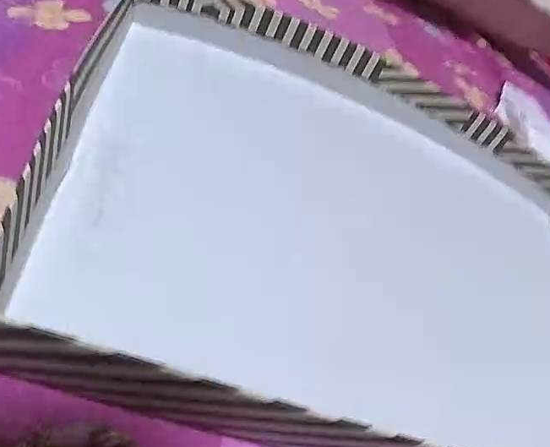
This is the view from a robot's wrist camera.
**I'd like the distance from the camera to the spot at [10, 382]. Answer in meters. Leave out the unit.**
0.137

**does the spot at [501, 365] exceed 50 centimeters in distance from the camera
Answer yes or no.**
no

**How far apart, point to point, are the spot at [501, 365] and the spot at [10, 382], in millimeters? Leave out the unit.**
224

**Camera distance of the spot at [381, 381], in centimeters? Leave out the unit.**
19.9

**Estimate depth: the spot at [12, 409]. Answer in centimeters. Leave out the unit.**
13.2

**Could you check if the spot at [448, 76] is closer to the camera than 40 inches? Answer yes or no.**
yes

